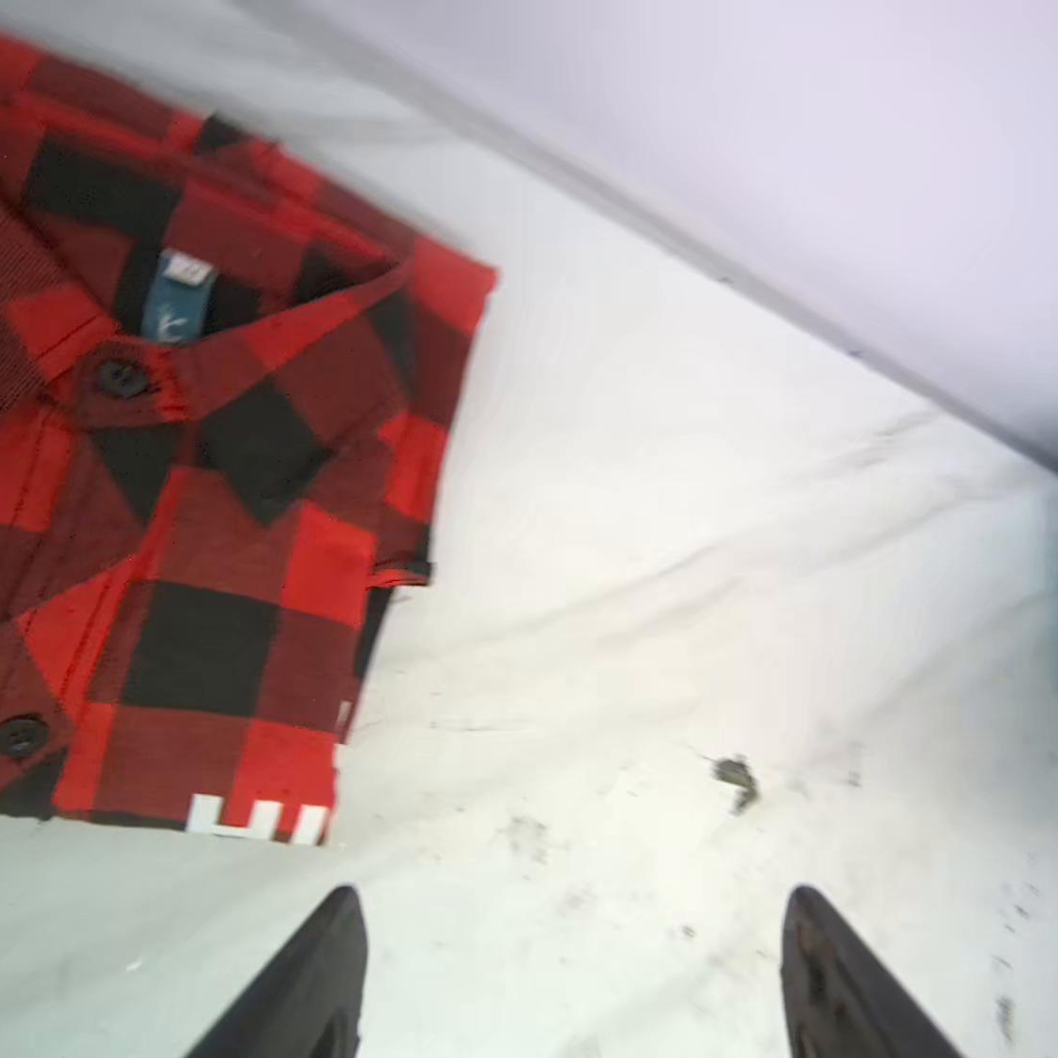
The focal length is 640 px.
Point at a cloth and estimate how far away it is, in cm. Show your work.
Position in the image: (56, 543)
Opposite edges: (27, 815), (97, 73)
Size in pixels = √((97 - 27)² + (815 - 73)²) = 745 px
Physical size ≈ 22.4 cm
Depth = focal length × physical size / size in pixels = 640 × 22.4 / 745 = 19.2 cm
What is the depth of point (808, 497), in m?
0.399
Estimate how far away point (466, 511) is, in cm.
29.4
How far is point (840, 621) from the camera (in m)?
0.395
